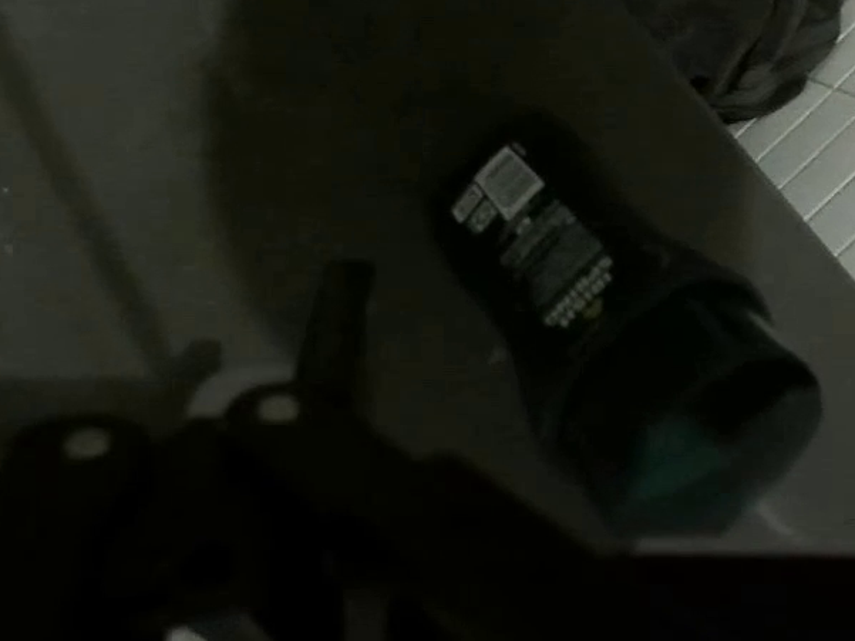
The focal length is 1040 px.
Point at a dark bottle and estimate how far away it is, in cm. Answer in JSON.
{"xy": [673, 401], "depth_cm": 16.0}
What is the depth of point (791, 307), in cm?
31.3
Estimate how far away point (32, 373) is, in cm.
27.9
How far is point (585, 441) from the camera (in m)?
0.169
